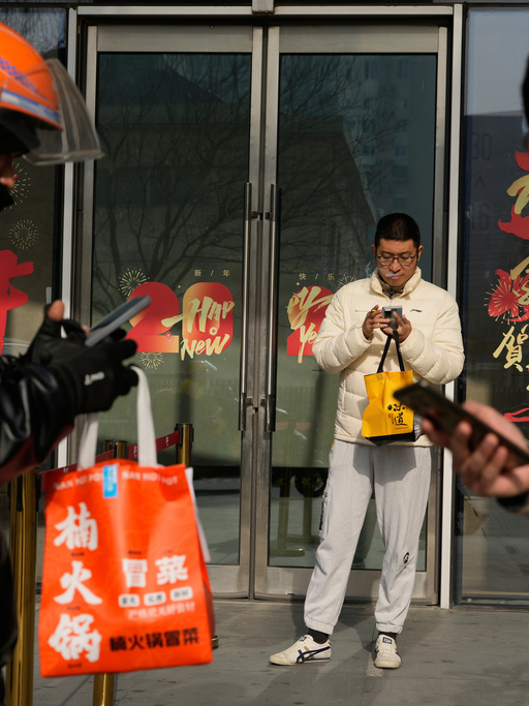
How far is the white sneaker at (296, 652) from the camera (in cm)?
651.5
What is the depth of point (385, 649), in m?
6.478
